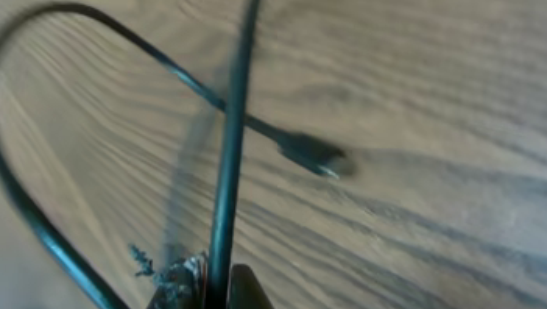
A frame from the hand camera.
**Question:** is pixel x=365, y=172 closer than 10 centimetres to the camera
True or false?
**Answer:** False

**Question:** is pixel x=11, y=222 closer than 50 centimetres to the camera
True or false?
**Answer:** True

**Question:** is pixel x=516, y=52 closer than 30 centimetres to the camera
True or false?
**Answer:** True

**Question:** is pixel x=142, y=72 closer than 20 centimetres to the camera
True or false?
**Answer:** False

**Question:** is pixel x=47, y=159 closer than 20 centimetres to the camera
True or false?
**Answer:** False

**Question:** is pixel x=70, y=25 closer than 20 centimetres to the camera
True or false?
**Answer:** False

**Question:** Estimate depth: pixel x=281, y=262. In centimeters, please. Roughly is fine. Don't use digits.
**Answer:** Twenty centimetres

